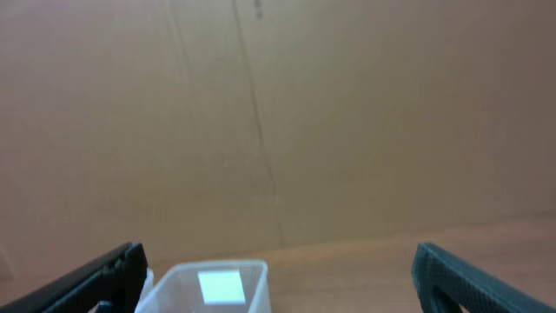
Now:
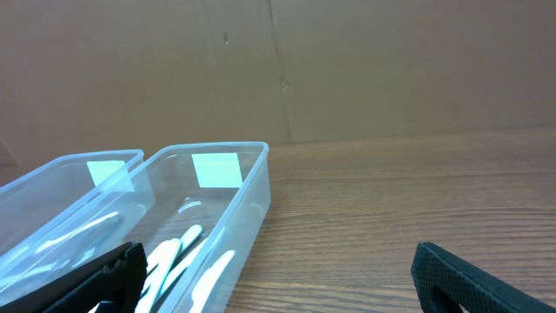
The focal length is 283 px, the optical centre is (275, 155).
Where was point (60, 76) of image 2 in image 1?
[73, 192]
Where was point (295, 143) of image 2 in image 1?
[290, 246]
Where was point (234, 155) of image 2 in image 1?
[237, 273]
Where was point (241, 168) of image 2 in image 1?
[243, 287]
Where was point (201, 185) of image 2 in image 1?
[206, 302]
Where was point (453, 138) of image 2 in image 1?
[430, 238]
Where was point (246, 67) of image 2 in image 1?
[243, 182]
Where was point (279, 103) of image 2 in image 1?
[273, 212]
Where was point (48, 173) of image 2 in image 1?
hidden
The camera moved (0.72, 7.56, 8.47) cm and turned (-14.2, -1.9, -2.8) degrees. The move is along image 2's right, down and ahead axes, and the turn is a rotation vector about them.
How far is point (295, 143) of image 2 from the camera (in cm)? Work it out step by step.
Match in image 1: (290, 246)
Lens distortion: small
Corrected for the turn = (290, 246) rotated by (14.2, 1.9, 2.8) degrees = (296, 174)
Parallax in y = 174 − 143 = 31 px
Pixels from centre = 174 − 155 = 19 px
Depth = (focal length × move down − pixels from centre × move ahead) ÷ parallax = (283 × 7.56 − 19 × 8.47) ÷ 31 = (2139.48 − 160.93) ÷ 31 = 1978.55 ÷ 31 = 63.8 cm
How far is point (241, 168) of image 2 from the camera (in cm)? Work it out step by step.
Match in image 1: (243, 287)
Lens distortion: small
Corrected for the turn = (243, 287) rotated by (14.2, 1.9, 2.8) degrees = (250, 207)
Parallax in y = 207 − 168 = 39 px
Pixels from centre = 207 − 155 = 52 px
Depth = (focal length × move down − pixels from centre × move ahead) ÷ parallax = (283 × 7.56 − 52 × 8.47) ÷ 39 = (2139.48 − 440.44) ÷ 39 = 1699.04 ÷ 39 = 43.6 cm
